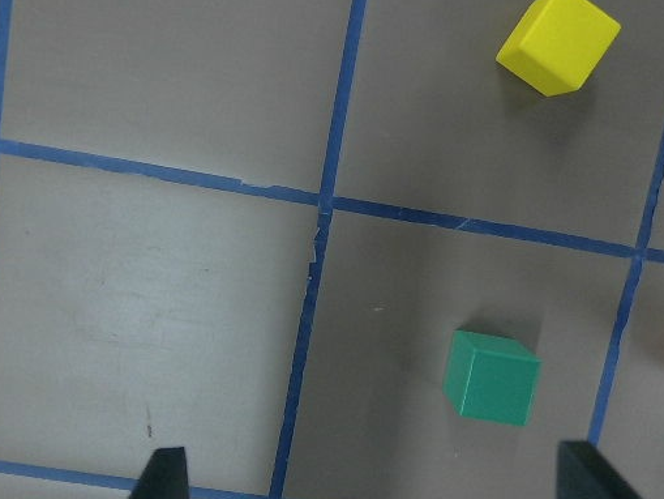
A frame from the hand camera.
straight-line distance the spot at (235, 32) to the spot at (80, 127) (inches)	5.1
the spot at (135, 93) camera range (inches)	16.7
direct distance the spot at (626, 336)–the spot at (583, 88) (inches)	7.7
